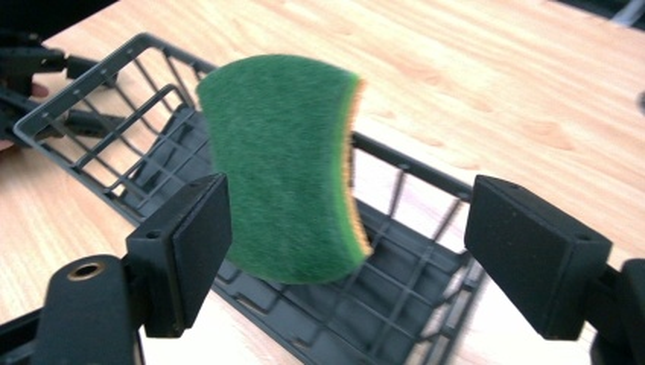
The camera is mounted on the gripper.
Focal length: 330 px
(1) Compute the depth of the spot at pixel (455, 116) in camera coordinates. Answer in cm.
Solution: 28.3 centimeters.
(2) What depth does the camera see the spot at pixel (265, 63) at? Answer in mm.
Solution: 134 millimeters.
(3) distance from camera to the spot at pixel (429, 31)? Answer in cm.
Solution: 34.1 centimeters.
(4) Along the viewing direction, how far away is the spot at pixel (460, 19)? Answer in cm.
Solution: 34.8 centimeters.
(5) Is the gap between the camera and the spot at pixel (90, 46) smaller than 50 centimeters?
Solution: Yes.
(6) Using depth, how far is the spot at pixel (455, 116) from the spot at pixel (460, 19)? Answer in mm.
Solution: 137 millimeters.
